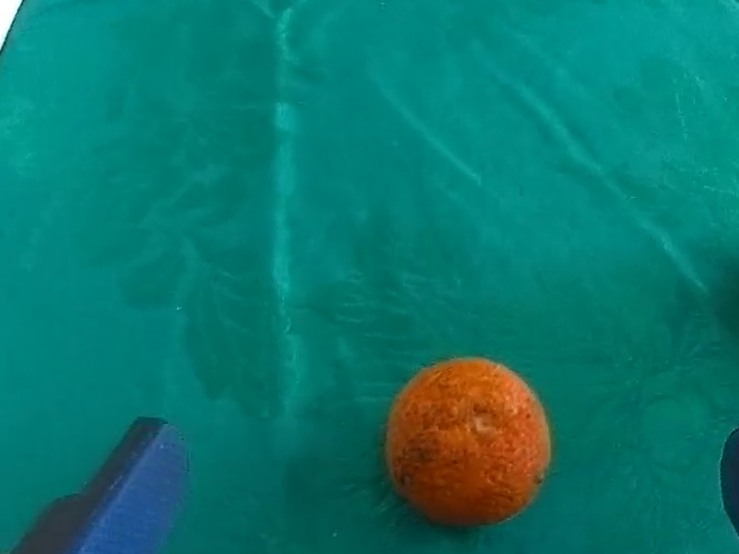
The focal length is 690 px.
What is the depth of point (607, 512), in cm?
13.4
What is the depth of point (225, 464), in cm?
13.4
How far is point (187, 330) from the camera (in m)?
0.152
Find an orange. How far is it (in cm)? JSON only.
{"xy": [464, 429], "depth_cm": 11.9}
